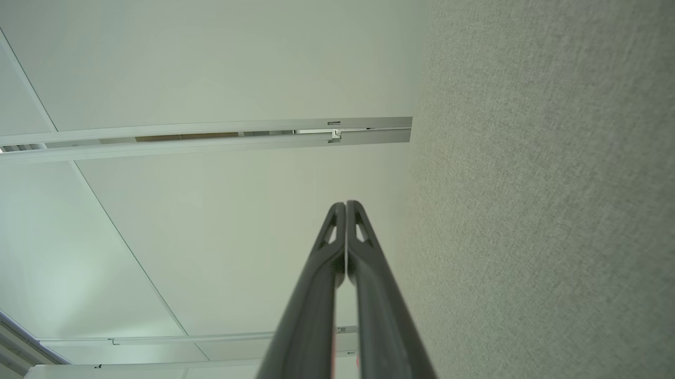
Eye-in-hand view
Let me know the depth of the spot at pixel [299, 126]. approximately 72.5 centimetres
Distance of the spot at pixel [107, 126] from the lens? approximately 69.6 centimetres
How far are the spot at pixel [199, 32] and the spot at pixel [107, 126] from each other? approximately 37.8 centimetres
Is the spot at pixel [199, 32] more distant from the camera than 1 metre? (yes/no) no
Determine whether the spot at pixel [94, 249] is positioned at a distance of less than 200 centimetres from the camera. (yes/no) yes
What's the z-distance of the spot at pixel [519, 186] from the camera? approximately 17.9 centimetres
